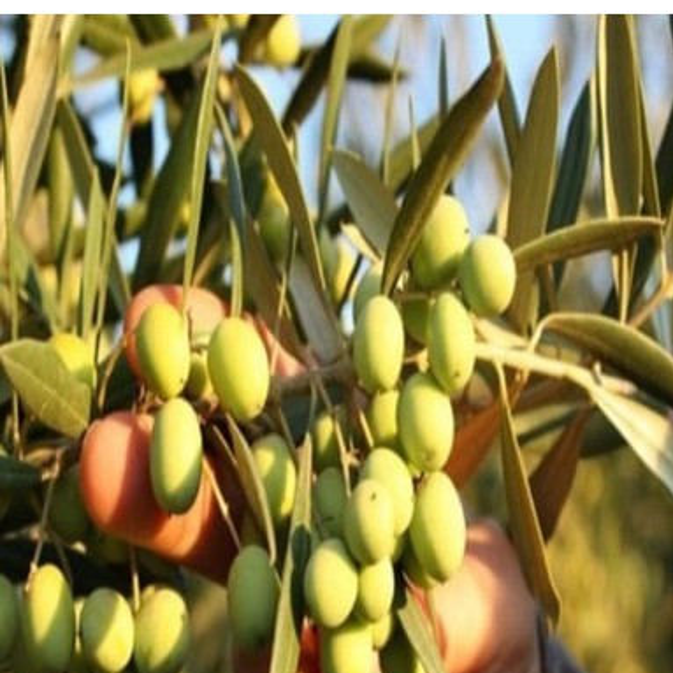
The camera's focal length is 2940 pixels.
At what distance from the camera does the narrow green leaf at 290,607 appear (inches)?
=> Close to 19.4 inches.
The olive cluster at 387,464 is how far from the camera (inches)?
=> It's roughly 19.4 inches from the lens.
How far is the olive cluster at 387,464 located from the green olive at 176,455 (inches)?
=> Around 1.4 inches, point to point.
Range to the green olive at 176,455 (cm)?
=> Around 49.0 centimeters.
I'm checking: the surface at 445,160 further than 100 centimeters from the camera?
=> No.
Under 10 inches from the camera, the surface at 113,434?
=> No.
